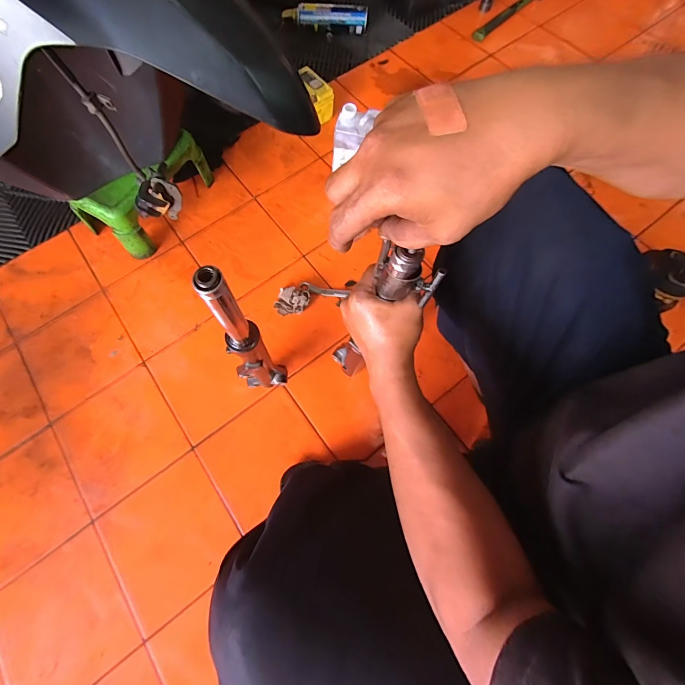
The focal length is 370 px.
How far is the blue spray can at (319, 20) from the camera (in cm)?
105.9
